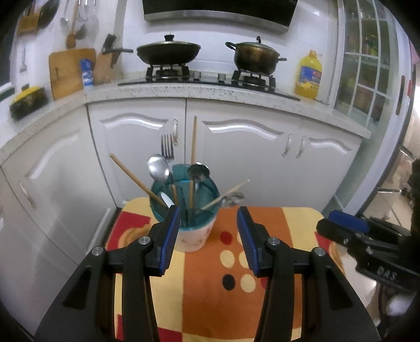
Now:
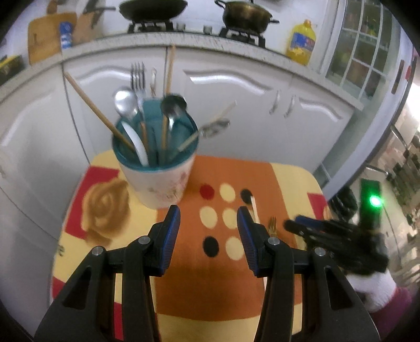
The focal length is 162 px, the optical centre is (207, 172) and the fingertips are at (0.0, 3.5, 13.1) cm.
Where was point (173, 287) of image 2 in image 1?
[196, 314]
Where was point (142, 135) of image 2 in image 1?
[173, 196]
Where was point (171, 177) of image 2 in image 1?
[199, 233]
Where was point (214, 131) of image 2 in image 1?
[232, 202]
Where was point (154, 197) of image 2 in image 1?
[184, 245]
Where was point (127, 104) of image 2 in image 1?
[160, 170]
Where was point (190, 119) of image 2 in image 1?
[212, 183]
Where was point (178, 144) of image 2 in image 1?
[202, 202]
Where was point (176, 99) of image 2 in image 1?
[201, 167]
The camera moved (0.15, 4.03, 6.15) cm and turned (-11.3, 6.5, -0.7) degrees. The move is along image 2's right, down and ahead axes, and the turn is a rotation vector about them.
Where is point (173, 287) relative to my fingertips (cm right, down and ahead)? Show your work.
Same point in image 1: (196, 314)
Lens distortion: too large to triangulate
Depth ≈ 18.3 cm
Right of the camera ≈ -4.9 cm
Down from the camera ≈ 16.2 cm
From the fingertips = (right, down, depth) - fingertips = (-4.9, 16.2, 18.3) - (0.0, 3.5, 13.1) = (-4.9, 12.7, 5.2) cm
If I closed now, would that point be between the fingertips? no
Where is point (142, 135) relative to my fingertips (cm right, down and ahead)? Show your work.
Same point in image 1: (173, 196)
Lens distortion: small
Without the rotation = (173, 196) rotated by (11.3, -6.5, 0.7) degrees = (154, 164)
Disparity in y = 164 - 135 = 29 px
Pixels from centre = 164 - 172 = -8 px
Depth = (focal length · move down - pixels from centre · move ahead) / disparity = (162 · 4.03 - (-8) · 6.15) / 29 = (652.86 - (-49.2)) / 29 = 702.06 / 29 = 24.2 cm
Right of the camera ≈ -10.6 cm
Down from the camera ≈ -5.9 cm
From the fingertips = (right, down, depth) - fingertips = (-10.6, -5.9, 24.2) - (0.0, 3.5, 13.1) = (-10.6, -9.4, 11.1) cm
If I closed now, would that point be between the fingertips? no
